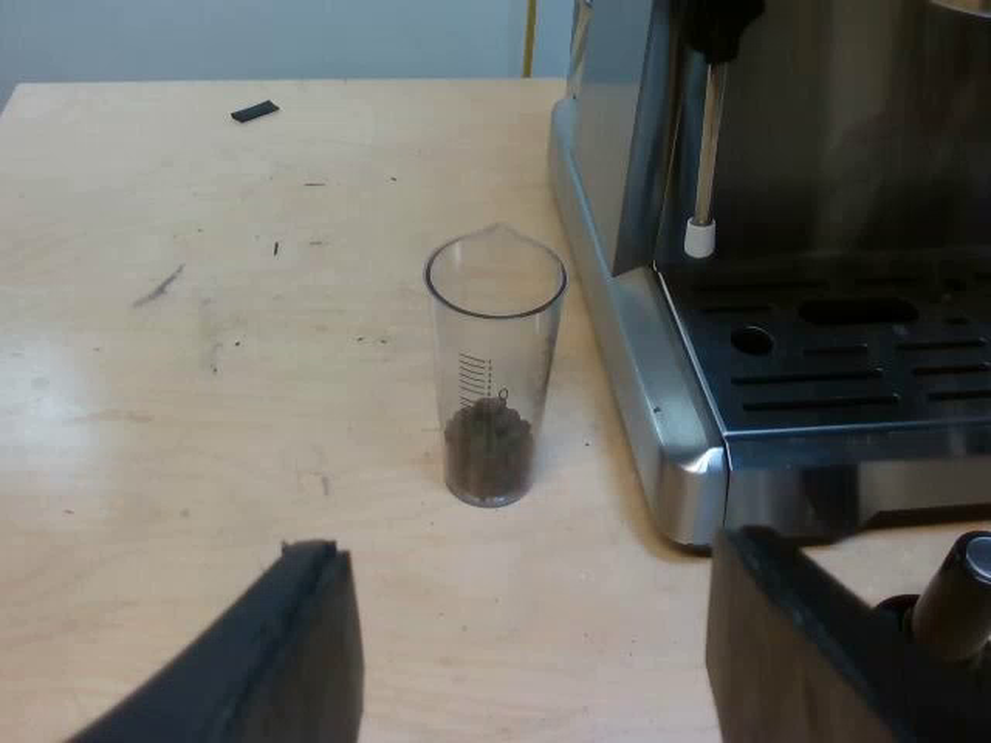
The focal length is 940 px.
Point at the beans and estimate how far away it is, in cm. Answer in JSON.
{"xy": [490, 452], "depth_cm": 38.4}
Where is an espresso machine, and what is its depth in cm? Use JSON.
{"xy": [643, 356], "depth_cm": 41.1}
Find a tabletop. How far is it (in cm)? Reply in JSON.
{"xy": [188, 389], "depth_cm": 45.5}
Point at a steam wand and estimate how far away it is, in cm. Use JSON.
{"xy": [708, 141], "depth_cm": 37.9}
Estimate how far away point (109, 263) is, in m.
0.52
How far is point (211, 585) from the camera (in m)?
0.38
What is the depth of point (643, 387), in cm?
39.9
